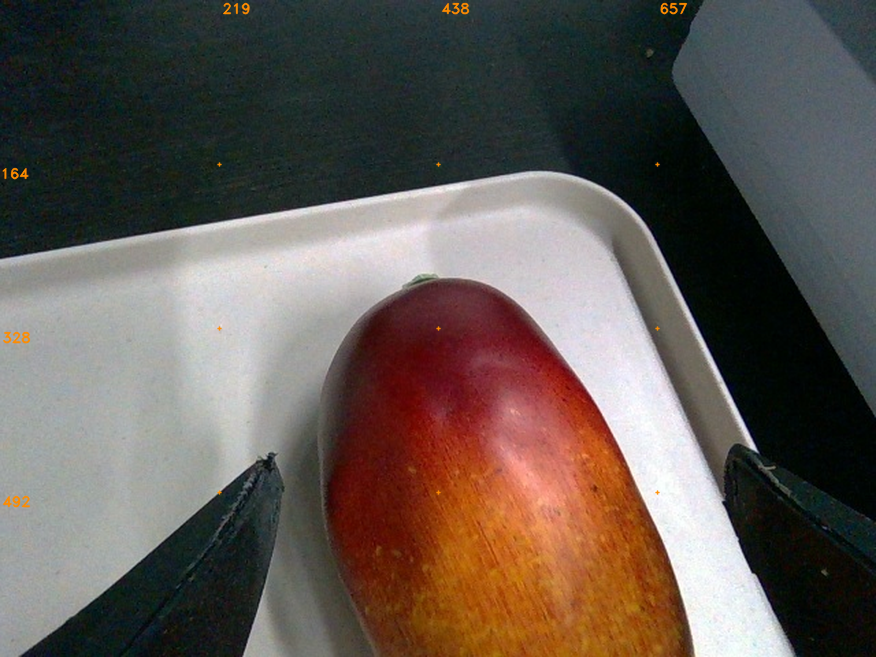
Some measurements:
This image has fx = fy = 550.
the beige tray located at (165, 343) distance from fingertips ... 11.2 cm.
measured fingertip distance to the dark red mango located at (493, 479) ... 1.2 cm.
